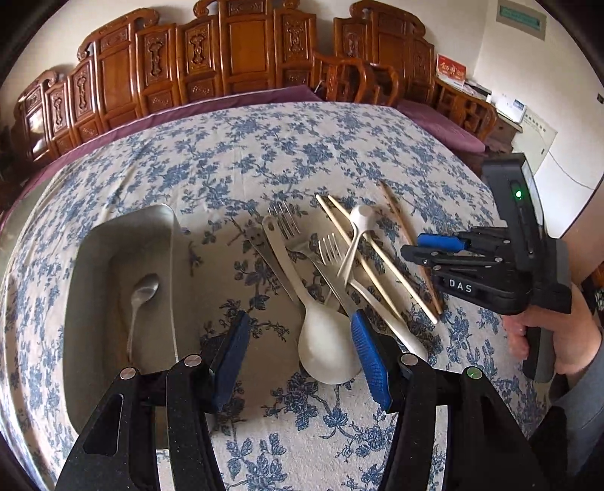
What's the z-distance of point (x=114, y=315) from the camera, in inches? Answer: 6.9
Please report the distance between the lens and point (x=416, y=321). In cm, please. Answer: 19.6
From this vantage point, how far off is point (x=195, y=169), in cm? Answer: 31.4
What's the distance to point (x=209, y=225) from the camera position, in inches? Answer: 9.8
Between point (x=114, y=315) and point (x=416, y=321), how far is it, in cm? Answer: 30.2
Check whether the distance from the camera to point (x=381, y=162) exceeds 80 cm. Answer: nope
